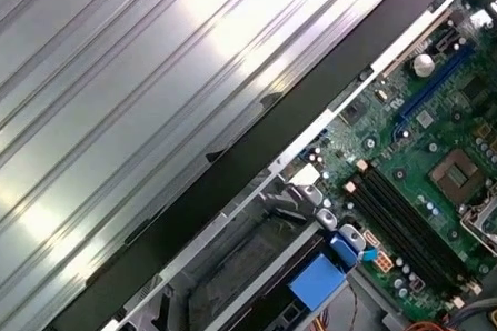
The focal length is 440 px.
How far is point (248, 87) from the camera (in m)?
0.391
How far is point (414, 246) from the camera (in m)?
0.384
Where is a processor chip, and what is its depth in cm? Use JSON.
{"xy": [458, 178], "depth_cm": 39.2}
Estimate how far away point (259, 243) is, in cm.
33.0
